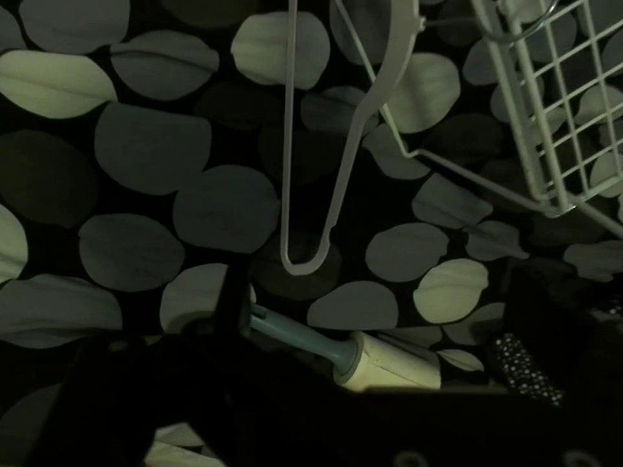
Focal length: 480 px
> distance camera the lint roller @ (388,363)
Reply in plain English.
The depth is 50.8 cm.
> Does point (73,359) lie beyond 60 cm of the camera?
no
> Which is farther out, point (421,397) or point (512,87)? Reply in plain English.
I think point (512,87).
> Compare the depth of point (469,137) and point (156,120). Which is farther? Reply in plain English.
My answer is point (469,137).
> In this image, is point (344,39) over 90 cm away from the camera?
no
